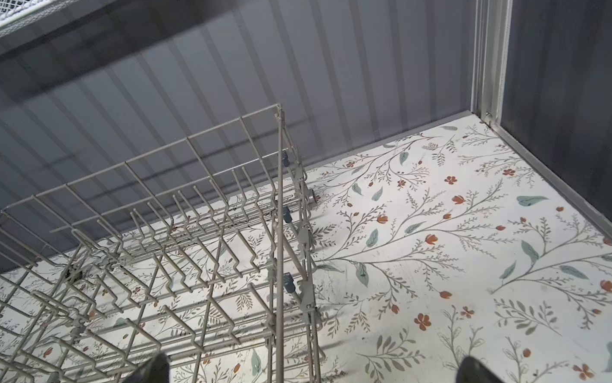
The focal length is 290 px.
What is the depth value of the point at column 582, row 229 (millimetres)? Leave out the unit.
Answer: 311
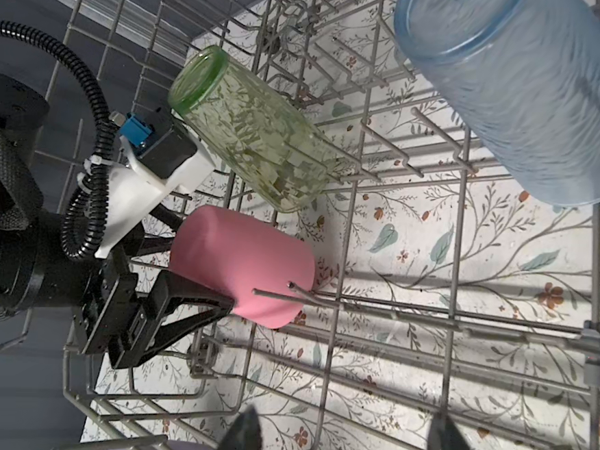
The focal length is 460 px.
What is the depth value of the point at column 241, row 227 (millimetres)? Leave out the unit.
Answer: 377
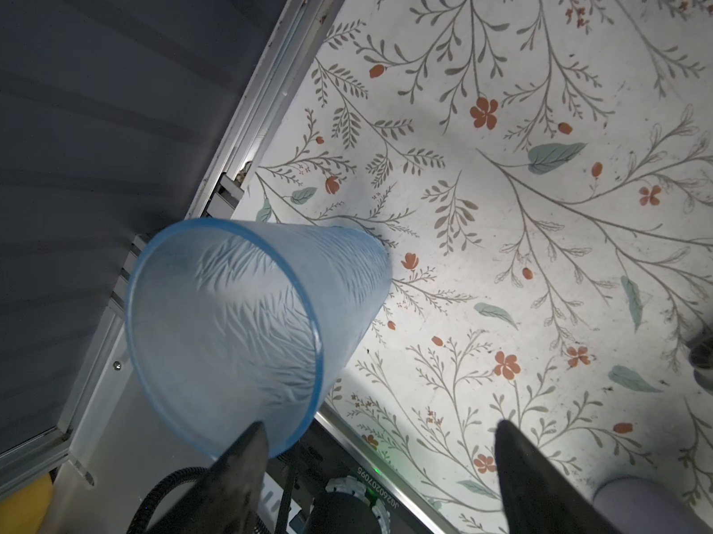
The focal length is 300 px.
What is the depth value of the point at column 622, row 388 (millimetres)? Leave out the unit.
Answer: 185
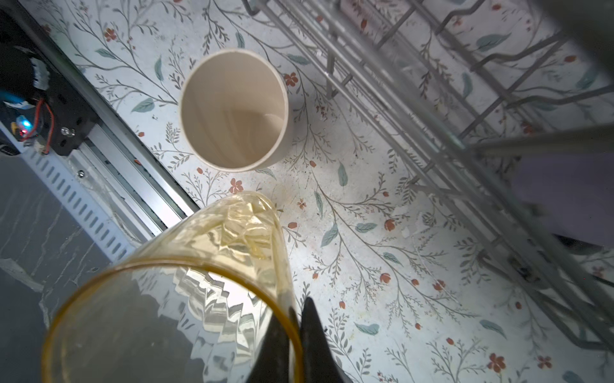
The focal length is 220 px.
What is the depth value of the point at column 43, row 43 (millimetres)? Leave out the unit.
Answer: 279
